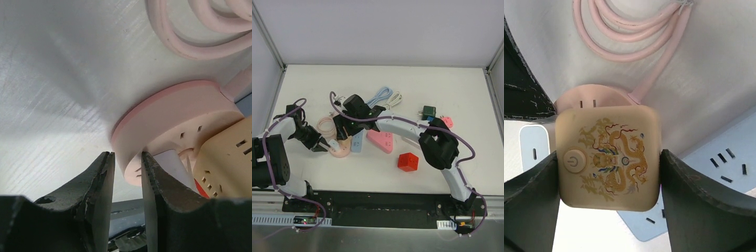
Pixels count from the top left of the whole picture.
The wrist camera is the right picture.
The distance between the lens and the beige cube plug seen at (x=609, y=157) is 0.114 m.
The spot at (x=608, y=204) has a depth from the camera of 0.113 m.
In this image, the depth of the spot at (x=626, y=187) is roughly 0.113 m.
In the depth comparison of the spot at (x=569, y=156) and the spot at (x=694, y=90), the closer one is the spot at (x=569, y=156).
Seen from the camera, the spot at (x=684, y=173) lies at a depth of 0.103 m.
The picture puts the spot at (x=646, y=124) at a depth of 0.113 m.
